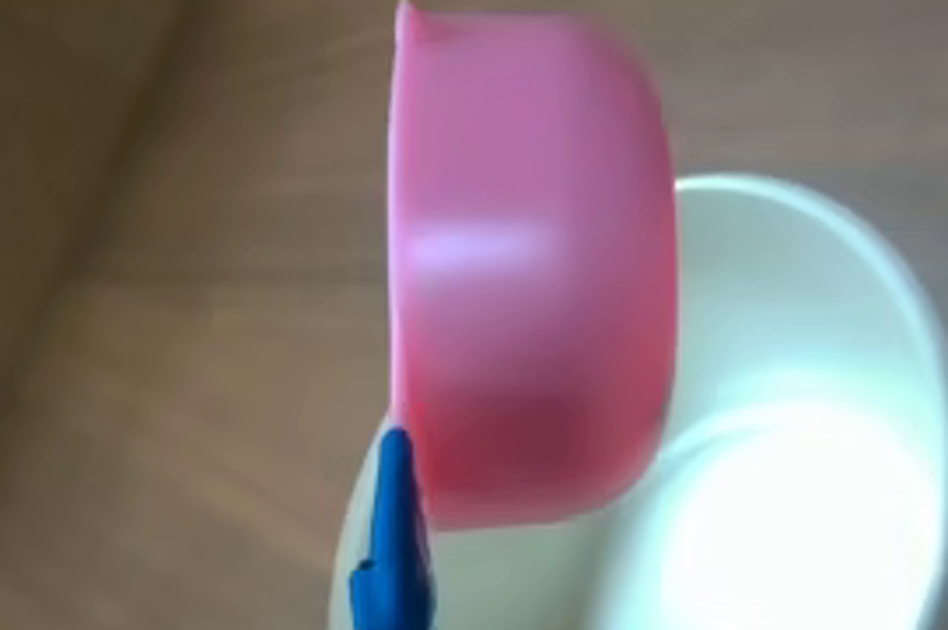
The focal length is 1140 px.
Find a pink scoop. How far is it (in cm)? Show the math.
Position in the image: (533, 201)
Opposite edges: (533, 15), (533, 519)
Apparent span = 519 − 15 = 504 px
True span ≈ 6.1 cm
Depth = focal length × true span / apparent span = 1140 × 6.1 / 504 = 13.8 cm
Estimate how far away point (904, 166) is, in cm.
34.2
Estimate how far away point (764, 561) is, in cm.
29.7
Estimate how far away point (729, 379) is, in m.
0.304
